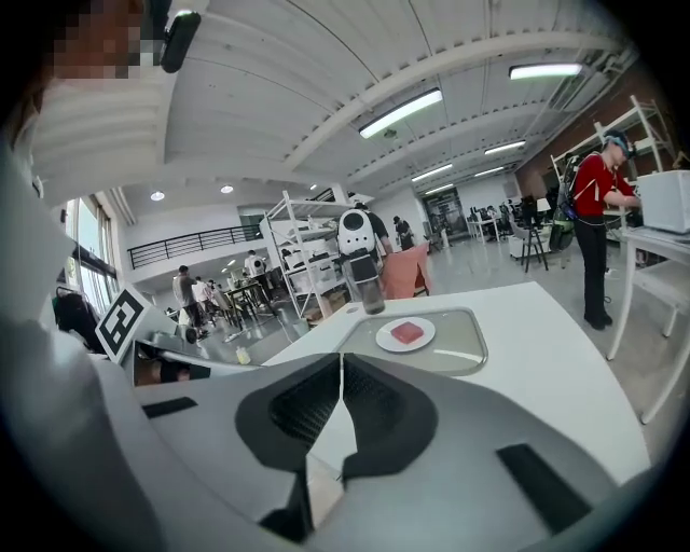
the spot at (446, 219) → the spot at (454, 223) length (m) = 0.27
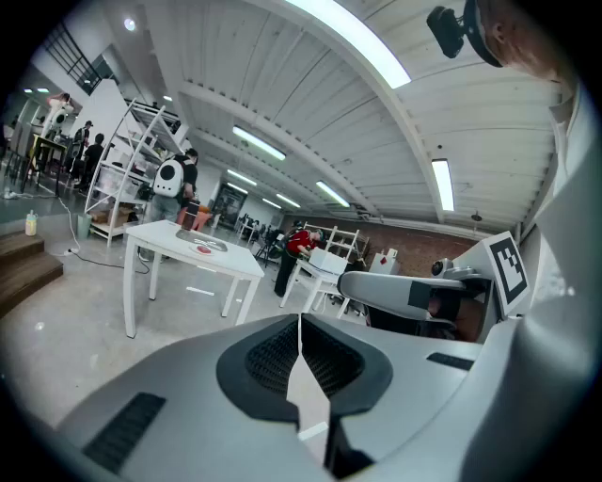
the spot at (355, 140) → the spot at (364, 228) length (m) = 2.96
